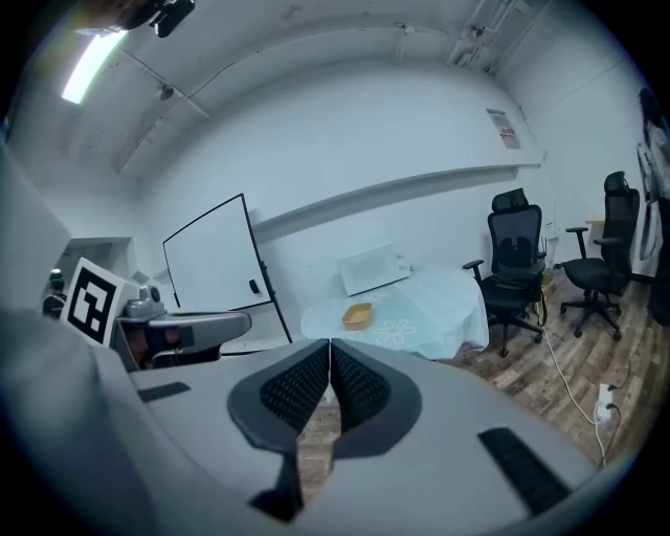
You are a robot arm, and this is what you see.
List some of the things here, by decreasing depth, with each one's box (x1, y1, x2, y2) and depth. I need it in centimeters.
- whiteboard: [163, 194, 271, 312], 116.7 cm
- white microwave: [338, 244, 411, 296], 98.7 cm

